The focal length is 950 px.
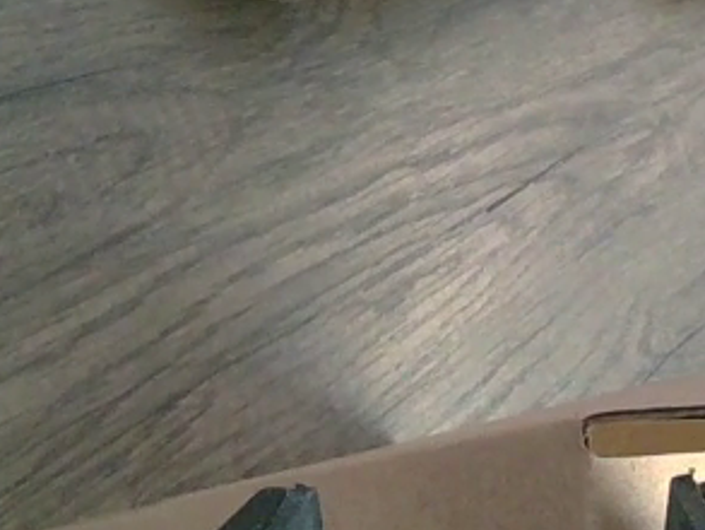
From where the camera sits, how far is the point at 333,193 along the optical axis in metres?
0.33

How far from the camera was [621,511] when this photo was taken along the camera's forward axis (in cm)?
10.2

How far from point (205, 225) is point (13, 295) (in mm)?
61

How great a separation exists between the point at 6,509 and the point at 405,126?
18.8 centimetres

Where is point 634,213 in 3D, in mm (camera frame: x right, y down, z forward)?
(133, -24, 433)

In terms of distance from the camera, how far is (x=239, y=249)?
12.19 inches

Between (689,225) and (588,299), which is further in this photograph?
(689,225)

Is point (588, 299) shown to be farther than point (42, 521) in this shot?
Yes

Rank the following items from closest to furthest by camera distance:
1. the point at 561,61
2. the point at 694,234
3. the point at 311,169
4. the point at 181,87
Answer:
the point at 181,87 < the point at 311,169 < the point at 561,61 < the point at 694,234

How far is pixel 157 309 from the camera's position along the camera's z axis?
290 millimetres

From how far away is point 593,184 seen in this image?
0.42 m

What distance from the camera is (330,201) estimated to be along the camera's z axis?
334 mm

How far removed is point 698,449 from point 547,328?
28.3cm

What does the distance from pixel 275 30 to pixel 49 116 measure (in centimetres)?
8.8

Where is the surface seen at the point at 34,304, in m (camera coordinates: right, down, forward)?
(-0.085, 0.010, 0.270)

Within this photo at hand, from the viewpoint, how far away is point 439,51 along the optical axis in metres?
0.38

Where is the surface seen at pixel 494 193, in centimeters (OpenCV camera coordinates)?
(5.8, -2.9, 38.2)

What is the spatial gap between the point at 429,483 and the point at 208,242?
7.60 inches

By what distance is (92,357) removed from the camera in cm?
27.6

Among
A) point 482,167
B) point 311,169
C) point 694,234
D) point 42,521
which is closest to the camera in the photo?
point 42,521

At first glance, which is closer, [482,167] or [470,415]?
[470,415]

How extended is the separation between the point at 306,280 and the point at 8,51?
114 millimetres

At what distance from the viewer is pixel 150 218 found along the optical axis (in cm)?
29.4
